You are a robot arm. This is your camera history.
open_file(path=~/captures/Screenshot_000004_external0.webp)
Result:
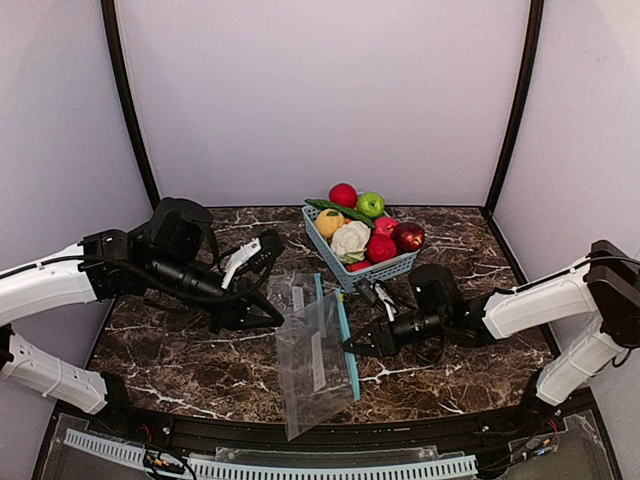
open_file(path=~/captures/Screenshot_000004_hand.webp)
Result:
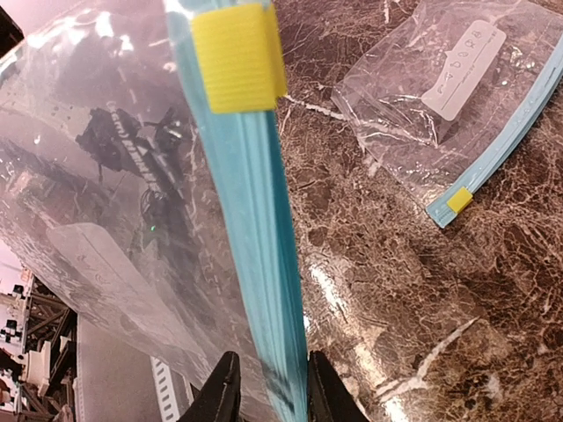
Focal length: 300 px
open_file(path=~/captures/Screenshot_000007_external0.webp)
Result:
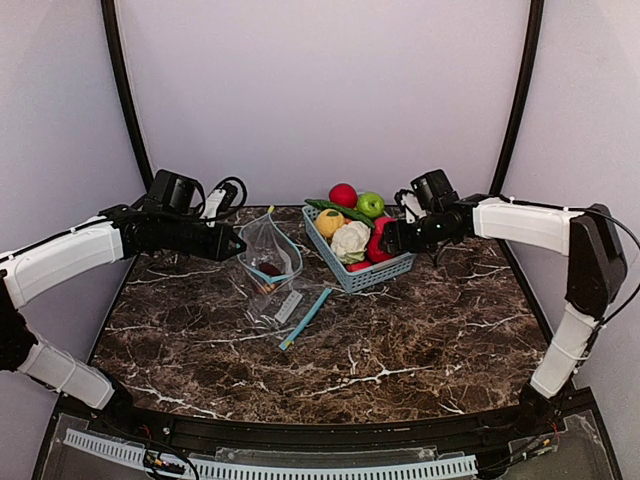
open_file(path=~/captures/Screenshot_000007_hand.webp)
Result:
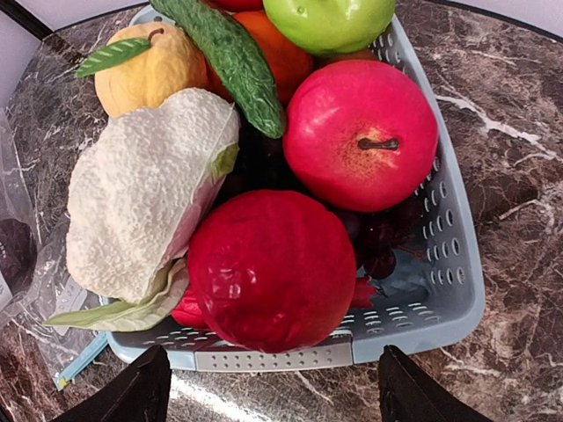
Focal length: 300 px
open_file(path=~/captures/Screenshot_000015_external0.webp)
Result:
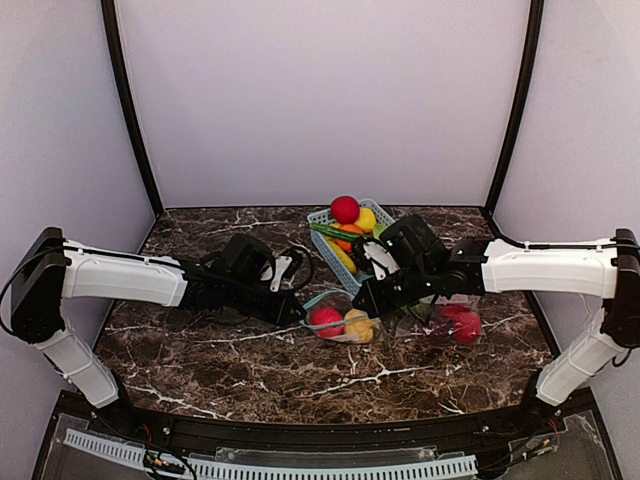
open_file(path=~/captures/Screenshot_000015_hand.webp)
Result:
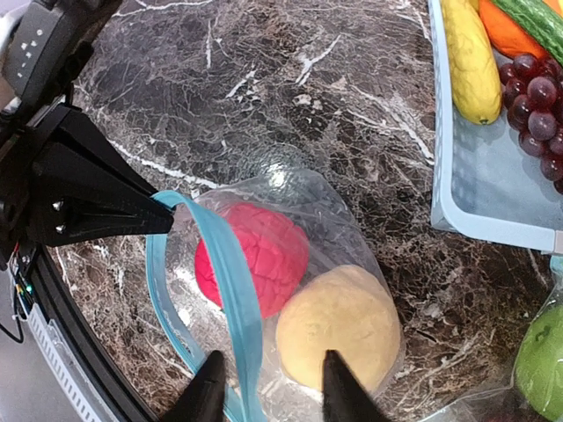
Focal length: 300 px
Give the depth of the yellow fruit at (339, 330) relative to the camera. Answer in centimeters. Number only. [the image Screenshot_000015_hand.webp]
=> 13.4
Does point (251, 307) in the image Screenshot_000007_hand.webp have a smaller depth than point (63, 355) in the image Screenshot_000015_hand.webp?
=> Yes.
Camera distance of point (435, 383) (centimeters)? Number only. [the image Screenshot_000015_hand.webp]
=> 17.3
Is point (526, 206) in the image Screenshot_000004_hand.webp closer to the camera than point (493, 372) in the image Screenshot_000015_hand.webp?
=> Yes.
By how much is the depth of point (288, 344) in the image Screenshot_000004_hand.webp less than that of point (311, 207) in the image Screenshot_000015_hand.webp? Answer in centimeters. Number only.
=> 16.2
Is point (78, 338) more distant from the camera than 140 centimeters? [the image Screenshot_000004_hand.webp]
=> No.
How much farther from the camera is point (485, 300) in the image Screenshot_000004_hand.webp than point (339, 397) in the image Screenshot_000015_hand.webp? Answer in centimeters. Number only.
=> 5.5
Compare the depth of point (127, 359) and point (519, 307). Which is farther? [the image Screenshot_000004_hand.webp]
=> point (127, 359)
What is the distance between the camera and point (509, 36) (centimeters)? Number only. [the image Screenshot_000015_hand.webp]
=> 15.8
